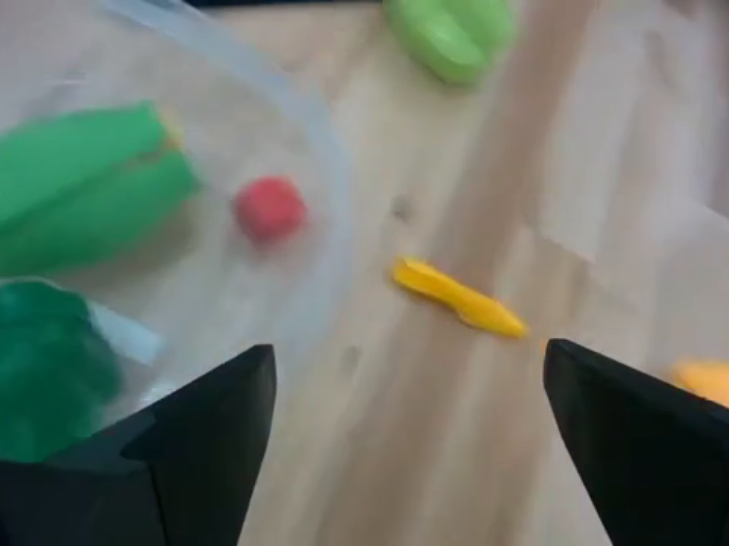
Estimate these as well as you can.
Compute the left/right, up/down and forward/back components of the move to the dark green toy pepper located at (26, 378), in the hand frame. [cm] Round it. Left 10 centimetres; down 1 centimetre; forward 1 centimetre.
